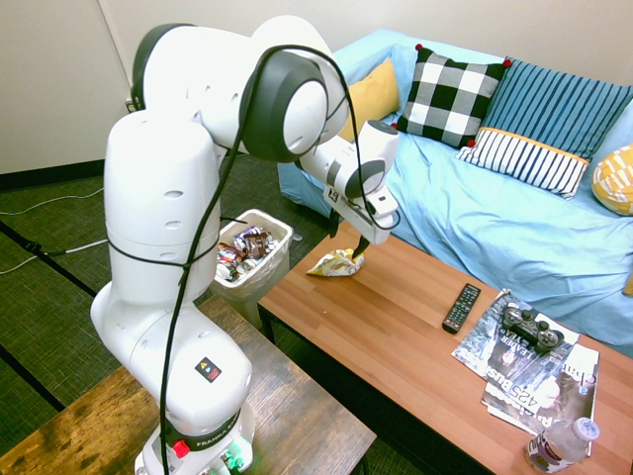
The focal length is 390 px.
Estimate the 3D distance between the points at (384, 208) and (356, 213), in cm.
8.8
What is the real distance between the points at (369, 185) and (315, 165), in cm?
11.4
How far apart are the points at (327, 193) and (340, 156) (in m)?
0.24
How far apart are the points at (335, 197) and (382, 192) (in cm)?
13.3
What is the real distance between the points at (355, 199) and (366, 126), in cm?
16.4
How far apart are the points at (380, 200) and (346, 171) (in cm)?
14.8
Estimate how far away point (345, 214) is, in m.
0.93
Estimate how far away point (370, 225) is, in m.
0.88
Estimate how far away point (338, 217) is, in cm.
97.7
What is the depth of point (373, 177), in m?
0.75
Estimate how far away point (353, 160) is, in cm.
72.2
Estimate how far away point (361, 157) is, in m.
0.73
